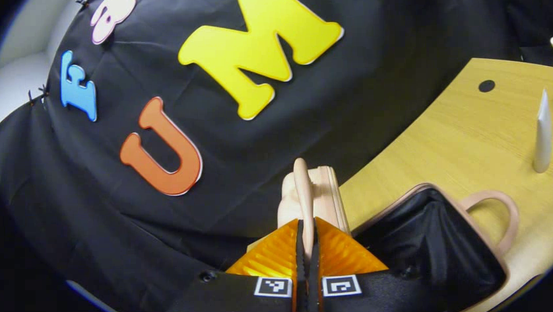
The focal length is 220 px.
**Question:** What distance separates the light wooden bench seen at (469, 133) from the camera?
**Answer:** From the viewpoint of this photo, the light wooden bench seen at (469, 133) is 32.7 cm away.

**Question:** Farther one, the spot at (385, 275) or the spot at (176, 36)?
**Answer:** Between the spot at (385, 275) and the spot at (176, 36), the more distant from the lens is the spot at (176, 36).

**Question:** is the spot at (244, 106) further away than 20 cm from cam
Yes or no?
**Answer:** yes

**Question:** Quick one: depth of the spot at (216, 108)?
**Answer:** The camera sees the spot at (216, 108) at a depth of 49.8 cm.

